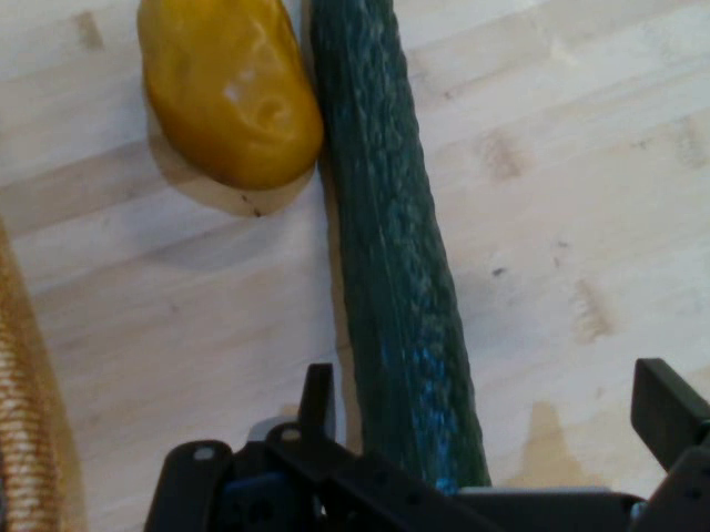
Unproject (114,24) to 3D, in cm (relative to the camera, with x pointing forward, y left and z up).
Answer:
(29.7, 10.6, 10.6)

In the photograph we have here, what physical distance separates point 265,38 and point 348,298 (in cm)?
9.7

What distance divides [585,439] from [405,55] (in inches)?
6.82

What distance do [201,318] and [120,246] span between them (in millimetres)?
45

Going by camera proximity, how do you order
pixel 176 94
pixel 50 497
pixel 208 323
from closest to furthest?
pixel 50 497 → pixel 176 94 → pixel 208 323

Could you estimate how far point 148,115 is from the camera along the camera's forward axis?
0.28m

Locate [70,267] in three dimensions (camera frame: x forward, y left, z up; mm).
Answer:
(264, 111, -1)

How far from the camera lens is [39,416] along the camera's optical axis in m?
0.18

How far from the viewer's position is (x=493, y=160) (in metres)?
0.28

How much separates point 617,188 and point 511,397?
0.317ft

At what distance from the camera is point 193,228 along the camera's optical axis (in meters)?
0.27

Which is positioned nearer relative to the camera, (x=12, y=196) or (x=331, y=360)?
(x=331, y=360)

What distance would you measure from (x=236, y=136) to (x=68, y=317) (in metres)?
0.10

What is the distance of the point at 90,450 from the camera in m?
0.24

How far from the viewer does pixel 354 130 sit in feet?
0.81

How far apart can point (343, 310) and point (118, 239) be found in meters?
0.09

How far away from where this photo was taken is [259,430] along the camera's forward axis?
24.4 cm

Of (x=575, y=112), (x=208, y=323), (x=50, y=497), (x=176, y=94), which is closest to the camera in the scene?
(x=50, y=497)

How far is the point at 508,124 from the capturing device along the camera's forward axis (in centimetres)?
28.3

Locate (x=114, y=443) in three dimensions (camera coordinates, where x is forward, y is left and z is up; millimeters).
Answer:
(243, 86, -64)

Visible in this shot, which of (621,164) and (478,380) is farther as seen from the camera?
(621,164)

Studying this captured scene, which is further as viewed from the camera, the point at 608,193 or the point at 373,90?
the point at 608,193

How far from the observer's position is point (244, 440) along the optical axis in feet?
0.80
